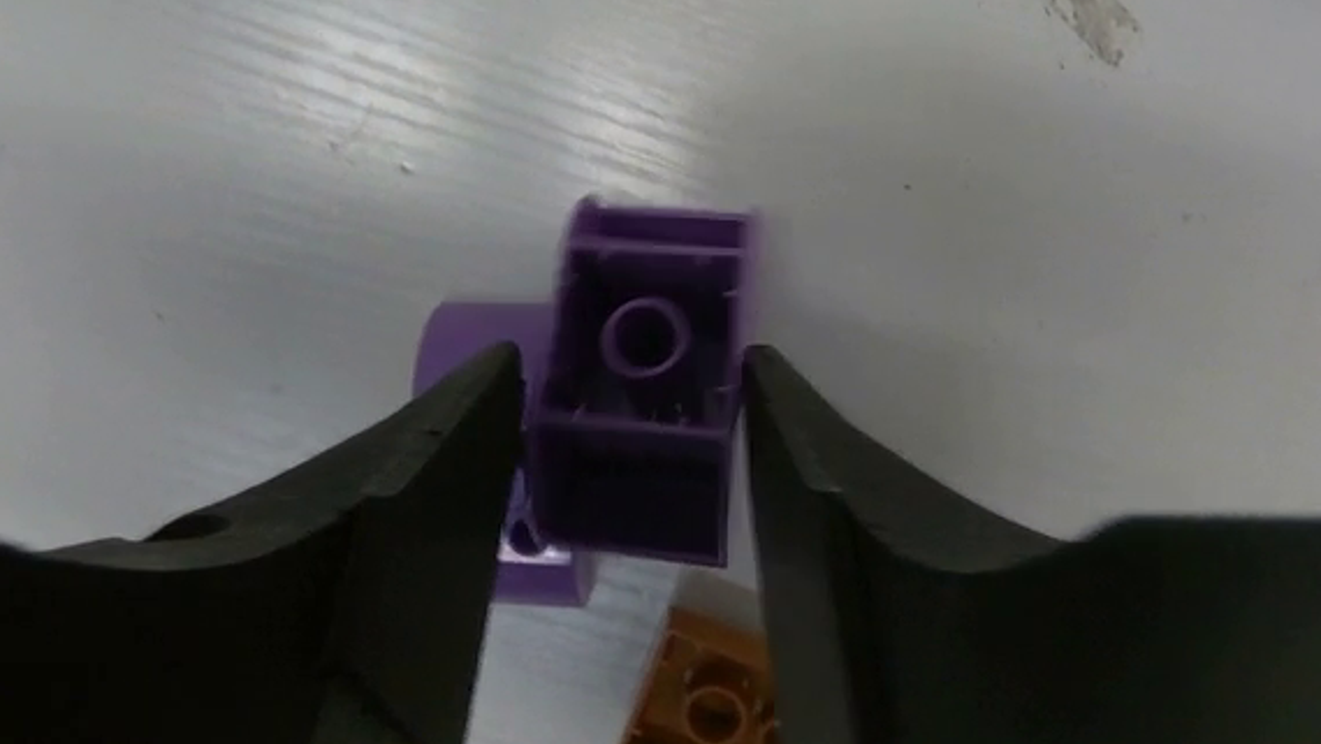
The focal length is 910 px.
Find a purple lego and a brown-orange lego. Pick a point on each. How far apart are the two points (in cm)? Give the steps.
Purple lego: at (647, 383), depth: about 14.4 cm
Brown-orange lego: at (701, 717), depth: about 18.2 cm
Offset in the image plane: about 7.4 cm
Depth offset = 18.2 - 14.4 = 3.8 cm
Total distance = sqrt(offset in the image plane^2 + depth offset^2) = sqrt(7.4^2 + 3.8^2) = 8.3 cm
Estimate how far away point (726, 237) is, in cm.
15.8
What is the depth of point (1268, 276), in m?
0.173
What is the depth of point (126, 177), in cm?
19.1
